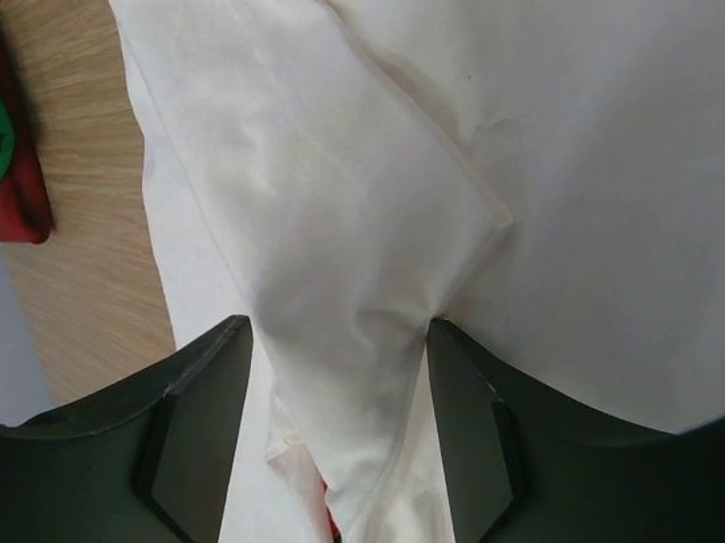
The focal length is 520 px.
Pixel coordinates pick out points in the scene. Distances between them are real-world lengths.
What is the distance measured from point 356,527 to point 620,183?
0.460ft

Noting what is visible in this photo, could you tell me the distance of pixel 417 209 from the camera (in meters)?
0.14

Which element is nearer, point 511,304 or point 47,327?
point 511,304

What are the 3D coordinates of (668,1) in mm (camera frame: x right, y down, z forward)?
(57, -50, 96)

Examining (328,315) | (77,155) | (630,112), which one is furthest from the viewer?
(77,155)

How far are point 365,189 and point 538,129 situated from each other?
1.95 inches

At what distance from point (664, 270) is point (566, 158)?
32 mm

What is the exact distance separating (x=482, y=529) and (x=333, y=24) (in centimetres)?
12.7

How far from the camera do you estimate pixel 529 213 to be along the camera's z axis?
12.7 centimetres

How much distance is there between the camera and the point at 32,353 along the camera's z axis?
0.61 metres

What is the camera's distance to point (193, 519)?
9.4cm

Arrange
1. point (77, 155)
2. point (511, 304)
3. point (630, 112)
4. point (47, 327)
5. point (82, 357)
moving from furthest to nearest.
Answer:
point (47, 327) → point (82, 357) → point (77, 155) → point (511, 304) → point (630, 112)

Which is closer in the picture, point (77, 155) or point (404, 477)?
point (404, 477)

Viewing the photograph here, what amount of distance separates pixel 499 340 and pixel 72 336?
40.1cm

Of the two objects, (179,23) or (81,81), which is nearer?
(179,23)

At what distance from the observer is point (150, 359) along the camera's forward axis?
0.33 m

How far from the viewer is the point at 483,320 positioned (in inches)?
5.75

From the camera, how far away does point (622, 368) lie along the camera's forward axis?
0.409 ft

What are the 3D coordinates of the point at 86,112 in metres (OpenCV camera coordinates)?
(-0.149, -0.086, 0.274)

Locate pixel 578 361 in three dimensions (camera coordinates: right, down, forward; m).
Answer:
(0.054, 0.023, 0.132)

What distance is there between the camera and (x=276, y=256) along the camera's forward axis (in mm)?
166

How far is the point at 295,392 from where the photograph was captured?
16.9cm
